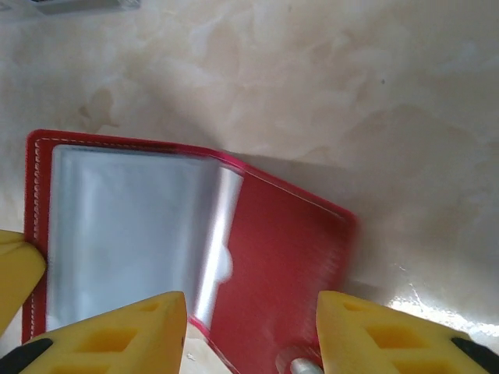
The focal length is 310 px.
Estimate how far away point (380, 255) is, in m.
0.119
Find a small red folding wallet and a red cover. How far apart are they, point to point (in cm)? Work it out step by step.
Small red folding wallet: pixel (132, 220), depth ≈ 13.7 cm
Red cover: pixel (291, 238), depth ≈ 13.2 cm
Gap in the image plane ≈ 7.1 cm
Depth gap = 13.7 - 13.2 = 0.5 cm
Total distance = √(gap in the image plane² + depth gap²) = √(7.1² + 0.5²) = 7.1 cm
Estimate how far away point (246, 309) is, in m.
0.150
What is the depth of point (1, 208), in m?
0.314
